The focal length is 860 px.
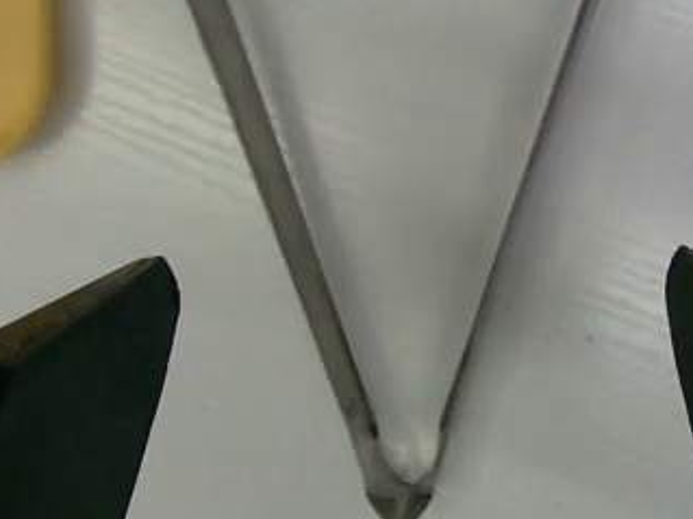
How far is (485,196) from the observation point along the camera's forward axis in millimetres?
258

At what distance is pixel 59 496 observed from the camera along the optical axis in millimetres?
116

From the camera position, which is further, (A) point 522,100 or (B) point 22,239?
(B) point 22,239

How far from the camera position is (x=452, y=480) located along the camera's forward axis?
0.955 feet

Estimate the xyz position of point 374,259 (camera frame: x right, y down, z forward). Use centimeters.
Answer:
(0.9, 0.0, 27.3)

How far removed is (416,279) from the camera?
272mm

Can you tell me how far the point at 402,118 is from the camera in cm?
25.6

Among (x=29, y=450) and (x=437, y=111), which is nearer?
(x=29, y=450)

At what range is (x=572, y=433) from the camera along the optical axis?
277 mm

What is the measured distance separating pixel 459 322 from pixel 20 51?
0.160 metres

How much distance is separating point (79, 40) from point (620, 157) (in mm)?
169

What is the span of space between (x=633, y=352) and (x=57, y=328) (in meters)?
0.196

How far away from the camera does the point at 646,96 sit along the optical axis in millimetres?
239

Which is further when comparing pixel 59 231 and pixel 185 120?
pixel 59 231

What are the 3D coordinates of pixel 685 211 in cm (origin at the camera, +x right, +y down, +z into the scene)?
(10.1, -1.4, 24.6)

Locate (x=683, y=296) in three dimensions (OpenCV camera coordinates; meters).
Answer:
(0.056, 0.006, 0.138)

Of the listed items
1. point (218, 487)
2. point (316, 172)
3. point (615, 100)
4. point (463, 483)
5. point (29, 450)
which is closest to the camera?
point (29, 450)

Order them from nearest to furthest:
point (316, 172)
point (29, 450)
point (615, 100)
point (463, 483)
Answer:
point (29, 450), point (615, 100), point (316, 172), point (463, 483)

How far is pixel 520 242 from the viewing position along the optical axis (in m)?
0.261

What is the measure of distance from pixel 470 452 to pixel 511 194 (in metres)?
0.088

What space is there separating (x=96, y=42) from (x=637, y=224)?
0.175 metres

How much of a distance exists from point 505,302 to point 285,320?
0.233 ft

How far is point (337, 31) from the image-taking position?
25.2 cm
